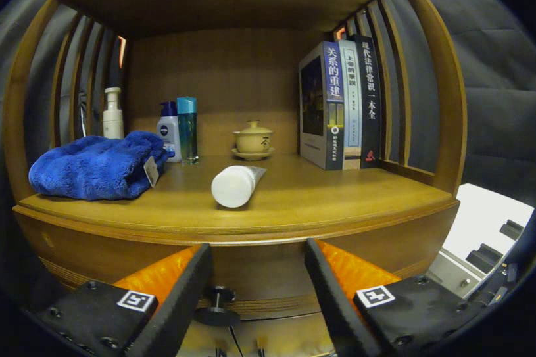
With pixel columns counted from the left edge, is the centre column minus the small white bottle at 168,131's column negative or positive?
A: negative B: positive

B

A person faces the camera. To push the lidded tea cup toward the white pump bottle at 113,114, which way should they slide it, their right or left?
A: right B: left

A

Is the lidded tea cup the wrong answer to 'which is more to the right in this image, the lidded tea cup or the small white bottle at 168,131?'
A: yes B: no

B

If the white tube were shoved straight toward the white pump bottle at 113,114, which way would it slide in the camera's view, left or right?
A: right B: left

B

If this photo were cropped to just its right half, would most of the folded blue towel at 99,167 survive the crop?
A: no B: yes

A

Suppose we store range-from-camera for the small white bottle at 168,131 and the white tube. Which gets the minimum of the two ranges, the white tube or the small white bottle at 168,131?
A: the white tube B: the small white bottle

A

